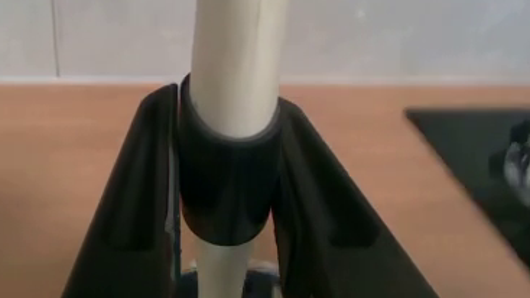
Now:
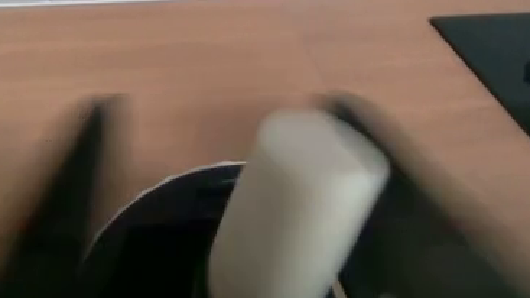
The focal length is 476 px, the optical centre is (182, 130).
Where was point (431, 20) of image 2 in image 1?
[406, 112]
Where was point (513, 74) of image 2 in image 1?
[478, 165]
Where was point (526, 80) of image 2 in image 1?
[490, 171]
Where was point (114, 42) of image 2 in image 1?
[117, 121]
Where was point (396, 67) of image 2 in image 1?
[373, 154]
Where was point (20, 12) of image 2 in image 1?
[31, 88]
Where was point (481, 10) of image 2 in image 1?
[451, 102]
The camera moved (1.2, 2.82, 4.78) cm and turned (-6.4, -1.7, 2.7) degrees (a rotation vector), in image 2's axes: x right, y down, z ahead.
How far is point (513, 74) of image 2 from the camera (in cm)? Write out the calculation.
Match in image 1: (478, 165)
Lens distortion: too large to triangulate
Depth by eye ≈ 60.2 cm
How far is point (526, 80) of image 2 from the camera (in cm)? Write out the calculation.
Match in image 1: (490, 171)
Lens distortion: too large to triangulate
Depth by eye ≈ 59.0 cm
